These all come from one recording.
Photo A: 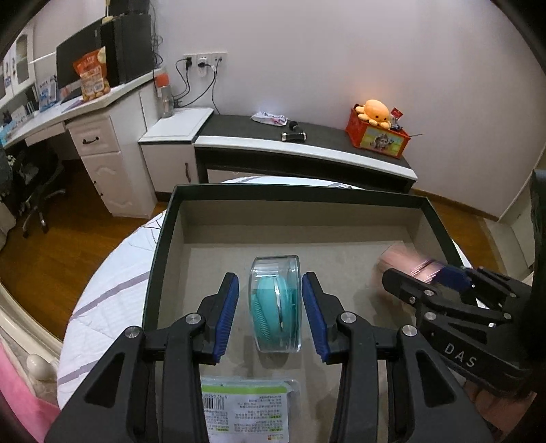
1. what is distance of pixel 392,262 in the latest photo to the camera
Pixel 392,262 in the latest photo sits about 165mm away.
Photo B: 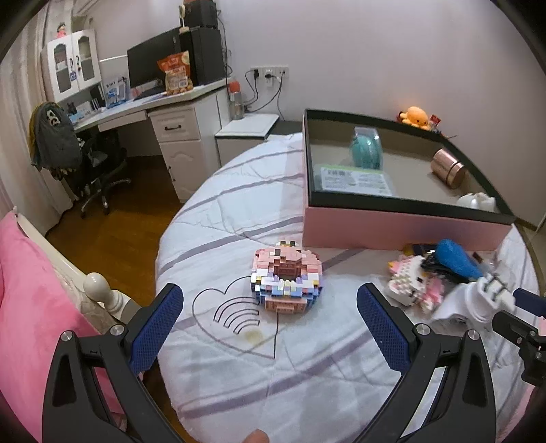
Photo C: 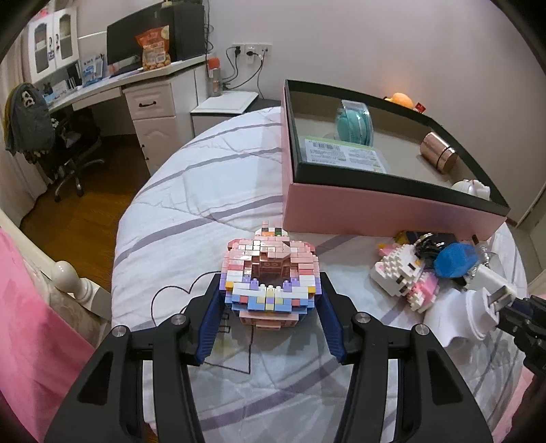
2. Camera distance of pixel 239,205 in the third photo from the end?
The depth is 191mm.
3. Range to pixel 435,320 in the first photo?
Pixel 435,320 in the first photo sits about 73mm away.
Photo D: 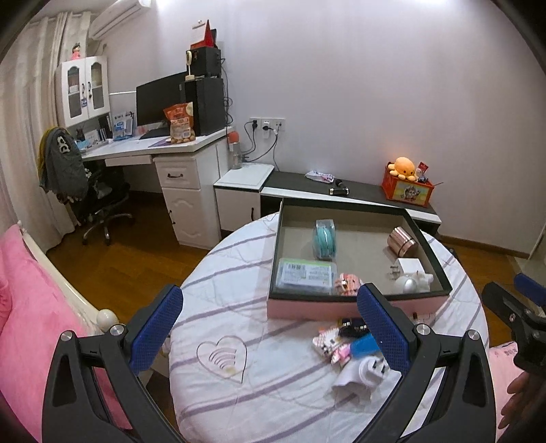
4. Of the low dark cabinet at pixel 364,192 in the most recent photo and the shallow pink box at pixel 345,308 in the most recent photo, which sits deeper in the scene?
The low dark cabinet, by depth.
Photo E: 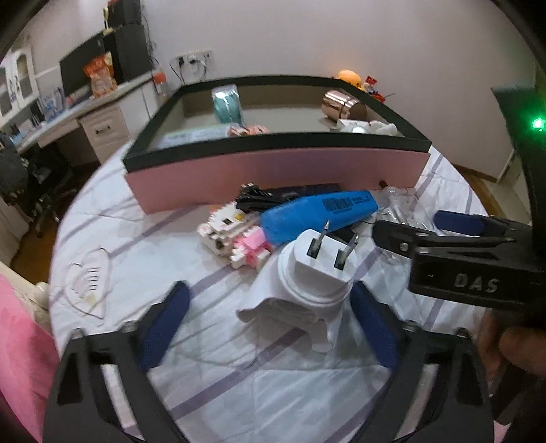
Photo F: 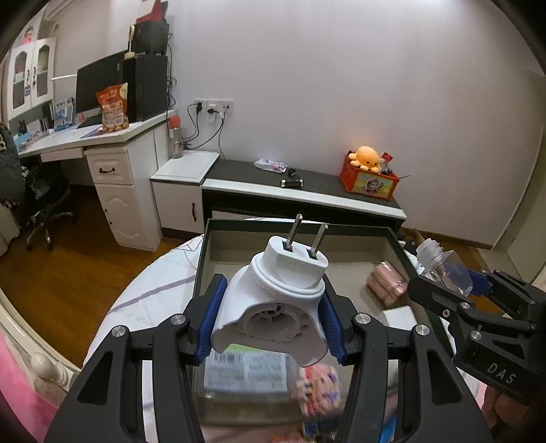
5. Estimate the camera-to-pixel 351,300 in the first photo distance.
Somewhere near 174mm.
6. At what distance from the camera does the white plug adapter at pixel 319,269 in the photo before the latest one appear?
Around 80mm.
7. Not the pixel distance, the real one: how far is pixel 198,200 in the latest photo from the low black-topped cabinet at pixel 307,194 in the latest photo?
Around 568mm, point to point.
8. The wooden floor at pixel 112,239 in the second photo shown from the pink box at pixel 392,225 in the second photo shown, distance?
It comes to 1534mm.
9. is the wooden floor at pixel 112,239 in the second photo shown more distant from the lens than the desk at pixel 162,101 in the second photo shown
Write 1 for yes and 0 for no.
1
